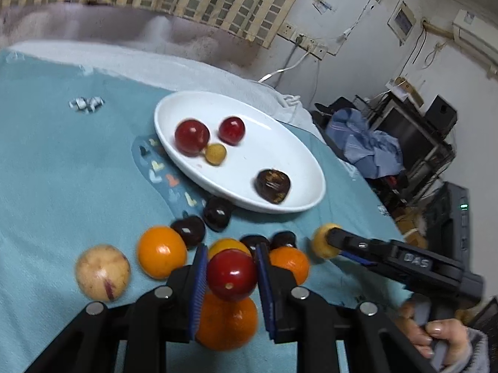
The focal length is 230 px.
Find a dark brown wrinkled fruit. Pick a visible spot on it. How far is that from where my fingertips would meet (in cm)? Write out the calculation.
Where the fingertips would meet: at (230, 251), depth ≈ 13.1 cm
Dark brown wrinkled fruit: at (272, 184), depth ≈ 26.3 cm
Forward = object depth - fingertip depth = 26.3 - 13.1 = 13.2 cm
Right of the fingertips ≈ 4.9 cm
Down from the fingertips ≈ -4.3 cm
Straight-line distance = √(forward² + right² + down²) = √(13.2² + 4.9² + (-4.3)²) = 14.7 cm
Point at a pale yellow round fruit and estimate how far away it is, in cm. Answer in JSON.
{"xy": [103, 270], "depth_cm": 12.3}
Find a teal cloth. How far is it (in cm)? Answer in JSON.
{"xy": [51, 184], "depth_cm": 16.6}
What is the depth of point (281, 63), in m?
1.08
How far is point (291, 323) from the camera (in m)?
0.06
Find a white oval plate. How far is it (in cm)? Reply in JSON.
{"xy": [268, 145], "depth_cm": 38.3}
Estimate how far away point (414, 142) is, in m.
1.08
